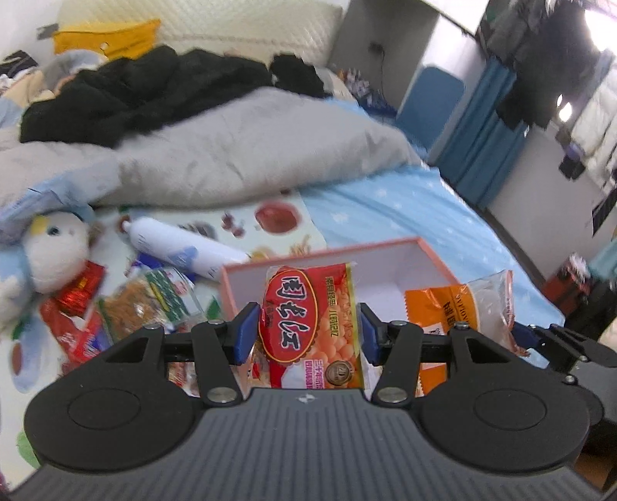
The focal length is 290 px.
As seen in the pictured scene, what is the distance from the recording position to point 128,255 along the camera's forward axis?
424 mm

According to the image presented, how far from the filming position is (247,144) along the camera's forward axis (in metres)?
0.609

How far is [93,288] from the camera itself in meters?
0.345

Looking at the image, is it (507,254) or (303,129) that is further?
(507,254)

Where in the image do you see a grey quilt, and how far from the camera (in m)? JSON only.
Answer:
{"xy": [239, 153], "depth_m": 0.586}

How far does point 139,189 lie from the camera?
46.7 cm

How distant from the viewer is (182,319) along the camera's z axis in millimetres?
358

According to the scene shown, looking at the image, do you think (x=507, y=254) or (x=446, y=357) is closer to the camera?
(x=446, y=357)

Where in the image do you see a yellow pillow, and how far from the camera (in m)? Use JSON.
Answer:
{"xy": [108, 37], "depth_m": 0.947}

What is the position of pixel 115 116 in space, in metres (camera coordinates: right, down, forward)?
(-0.426, -0.276, 0.487)

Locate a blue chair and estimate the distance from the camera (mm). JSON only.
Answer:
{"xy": [428, 103], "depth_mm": 1574}

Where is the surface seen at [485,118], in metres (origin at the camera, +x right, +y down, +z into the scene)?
(1.437, -0.997, 1.870)

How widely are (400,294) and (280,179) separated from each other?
334 mm

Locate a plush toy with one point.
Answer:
(53,251)

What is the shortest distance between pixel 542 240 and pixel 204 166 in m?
2.361

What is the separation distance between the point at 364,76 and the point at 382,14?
53.3cm

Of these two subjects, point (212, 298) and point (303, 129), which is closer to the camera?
point (212, 298)

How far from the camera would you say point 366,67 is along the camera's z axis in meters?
1.873

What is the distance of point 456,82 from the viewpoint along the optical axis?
1371 millimetres

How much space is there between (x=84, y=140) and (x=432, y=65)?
1.882m

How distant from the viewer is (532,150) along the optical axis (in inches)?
65.17
